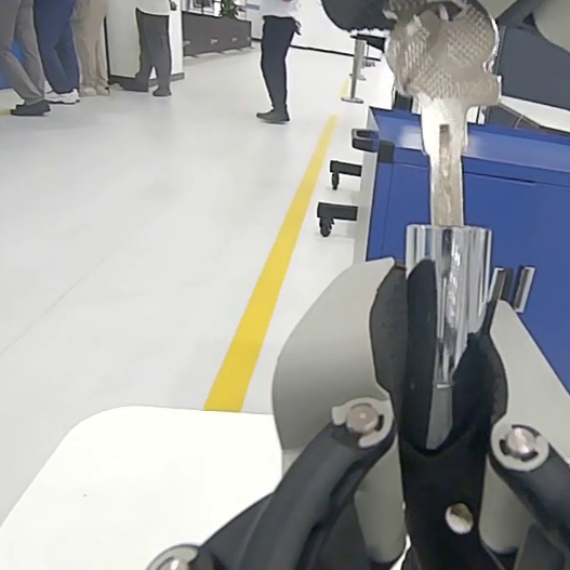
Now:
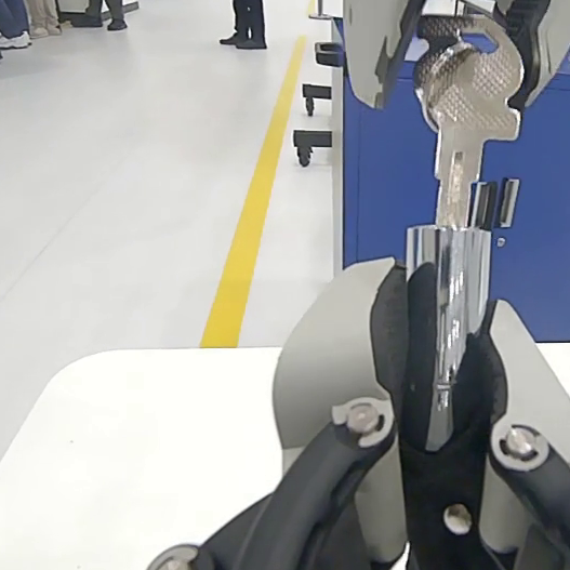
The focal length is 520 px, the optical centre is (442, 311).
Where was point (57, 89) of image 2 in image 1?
[98, 144]
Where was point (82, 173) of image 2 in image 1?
[111, 225]
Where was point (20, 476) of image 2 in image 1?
[29, 526]
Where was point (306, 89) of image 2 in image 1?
[333, 165]
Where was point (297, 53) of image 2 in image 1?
[328, 131]
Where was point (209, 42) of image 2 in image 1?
[246, 115]
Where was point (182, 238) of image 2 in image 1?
[199, 296]
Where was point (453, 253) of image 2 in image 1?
moved
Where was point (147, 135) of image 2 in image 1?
[178, 195]
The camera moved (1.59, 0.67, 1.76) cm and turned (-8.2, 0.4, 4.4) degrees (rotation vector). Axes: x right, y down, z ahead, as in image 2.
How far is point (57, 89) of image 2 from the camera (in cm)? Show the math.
Same point in image 1: (98, 144)
Lens distortion: too large to triangulate
Depth by eye ~ 313.5 cm
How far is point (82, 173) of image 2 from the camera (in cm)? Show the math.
Same point in image 1: (111, 225)
Lens distortion: too large to triangulate
Depth by eye ~ 220.0 cm
